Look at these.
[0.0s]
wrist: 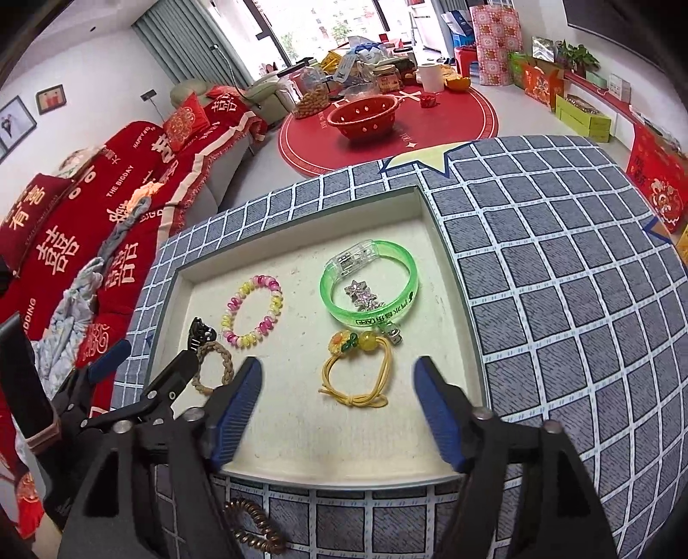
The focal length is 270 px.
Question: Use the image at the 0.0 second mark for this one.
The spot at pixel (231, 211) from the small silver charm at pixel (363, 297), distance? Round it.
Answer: about 27 cm

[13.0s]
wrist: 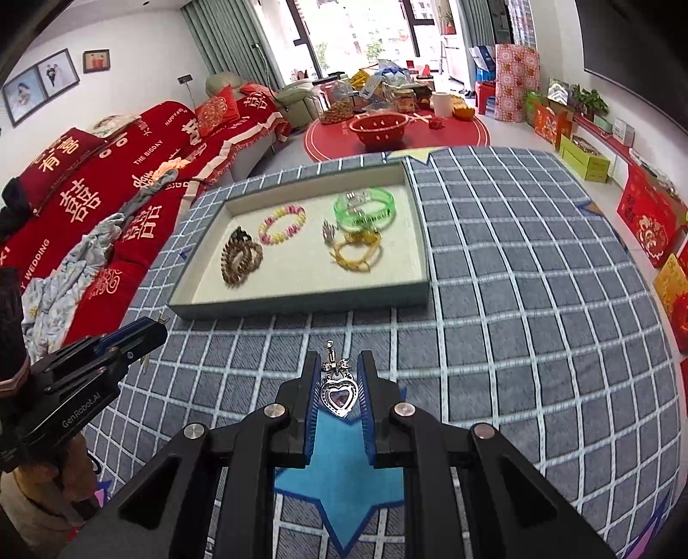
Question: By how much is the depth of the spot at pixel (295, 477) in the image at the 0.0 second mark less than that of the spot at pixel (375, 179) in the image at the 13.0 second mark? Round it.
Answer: 19 cm

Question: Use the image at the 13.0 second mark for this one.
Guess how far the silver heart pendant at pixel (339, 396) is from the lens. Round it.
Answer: about 12 cm

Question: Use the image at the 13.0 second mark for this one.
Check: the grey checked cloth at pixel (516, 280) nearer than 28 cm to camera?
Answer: yes

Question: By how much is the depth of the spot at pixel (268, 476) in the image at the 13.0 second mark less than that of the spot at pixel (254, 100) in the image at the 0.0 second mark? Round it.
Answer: 162 cm

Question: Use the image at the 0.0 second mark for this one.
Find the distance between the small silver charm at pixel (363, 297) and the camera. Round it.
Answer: about 20 cm

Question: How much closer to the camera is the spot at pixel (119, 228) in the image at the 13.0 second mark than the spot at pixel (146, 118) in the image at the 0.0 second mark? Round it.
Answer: 73 cm

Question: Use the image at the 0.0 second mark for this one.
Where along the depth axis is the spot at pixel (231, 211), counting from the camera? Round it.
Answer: about 36 cm

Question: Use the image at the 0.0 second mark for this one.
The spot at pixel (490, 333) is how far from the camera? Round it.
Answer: about 16 cm

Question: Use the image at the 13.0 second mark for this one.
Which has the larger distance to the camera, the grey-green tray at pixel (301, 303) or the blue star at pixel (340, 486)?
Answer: the grey-green tray

